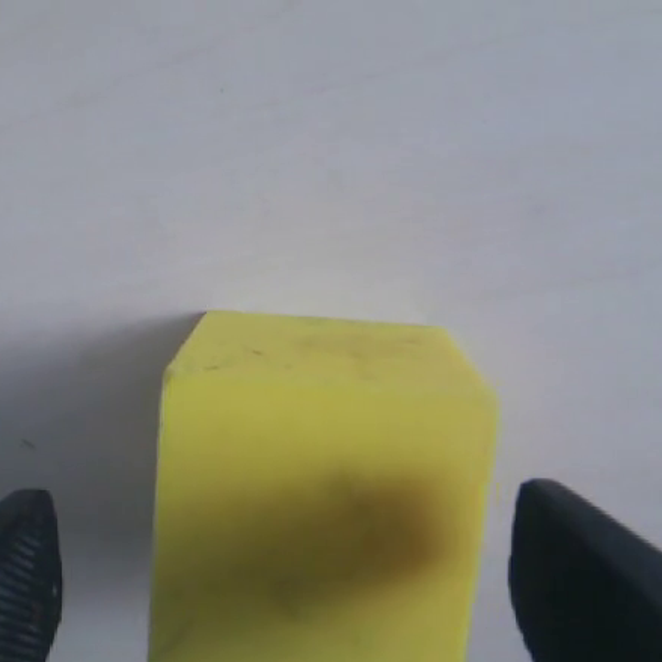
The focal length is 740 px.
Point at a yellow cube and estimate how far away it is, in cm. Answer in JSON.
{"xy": [327, 444], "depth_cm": 13.2}
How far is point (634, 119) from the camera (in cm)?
17.6
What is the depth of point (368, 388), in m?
0.131
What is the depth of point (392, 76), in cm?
17.6
